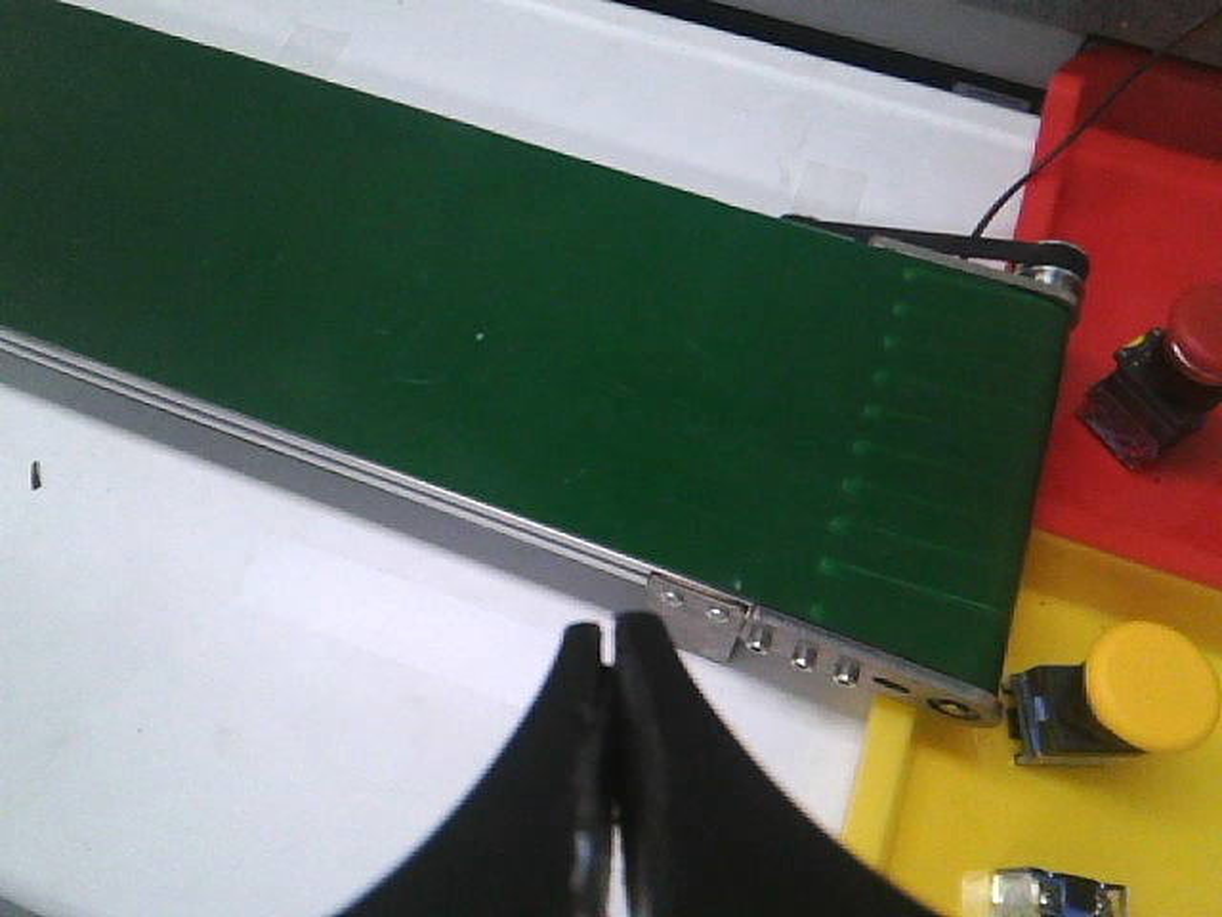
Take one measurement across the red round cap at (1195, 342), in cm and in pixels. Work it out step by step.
Real span: about 3.2 cm
Edge pixels: (1195, 287), (1195, 375)
Span in pixels = 375 - 287 = 88 px
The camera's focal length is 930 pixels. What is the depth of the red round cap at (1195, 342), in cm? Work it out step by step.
Distance = focal length * real span / span in pixels = 930 * 3.2 / 88 = 33.8 cm
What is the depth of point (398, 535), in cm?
38.1
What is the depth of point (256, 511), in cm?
38.6
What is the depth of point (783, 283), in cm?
34.4
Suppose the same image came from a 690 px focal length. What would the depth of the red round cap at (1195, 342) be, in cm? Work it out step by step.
Distance = focal length * real span / span in pixels = 690 * 3.2 / 88 = 25.1 cm
